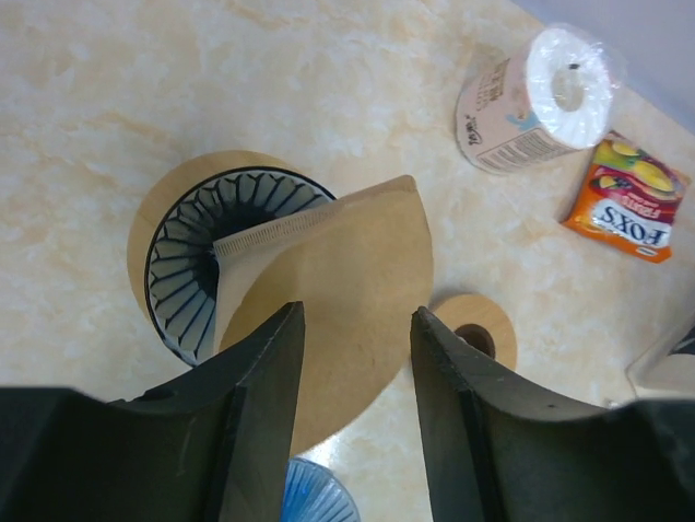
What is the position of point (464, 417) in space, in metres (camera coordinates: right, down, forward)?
(0.020, 0.026, 0.071)

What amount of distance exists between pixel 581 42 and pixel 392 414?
0.39m

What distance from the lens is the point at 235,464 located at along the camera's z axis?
0.07 meters

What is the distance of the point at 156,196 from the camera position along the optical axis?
8.85 inches

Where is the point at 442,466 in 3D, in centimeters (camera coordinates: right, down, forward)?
(2.0, 4.4, 9.1)

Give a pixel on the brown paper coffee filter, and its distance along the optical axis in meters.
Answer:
[346,262], 0.168 meters

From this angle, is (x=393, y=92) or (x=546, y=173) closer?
(x=393, y=92)

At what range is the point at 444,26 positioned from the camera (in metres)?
0.46

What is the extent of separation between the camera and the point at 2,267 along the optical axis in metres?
0.32

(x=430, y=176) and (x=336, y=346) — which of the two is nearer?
(x=336, y=346)

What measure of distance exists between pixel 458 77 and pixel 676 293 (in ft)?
1.42

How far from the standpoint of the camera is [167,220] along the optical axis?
0.551ft

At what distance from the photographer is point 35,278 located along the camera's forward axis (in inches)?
12.73

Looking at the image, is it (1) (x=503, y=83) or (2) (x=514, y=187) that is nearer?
(1) (x=503, y=83)

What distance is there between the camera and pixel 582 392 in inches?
20.15

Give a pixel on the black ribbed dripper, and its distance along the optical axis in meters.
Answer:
[188,273], 0.201 meters

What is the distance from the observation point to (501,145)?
0.41 metres

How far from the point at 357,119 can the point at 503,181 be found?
0.18 meters

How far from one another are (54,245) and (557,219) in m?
0.51
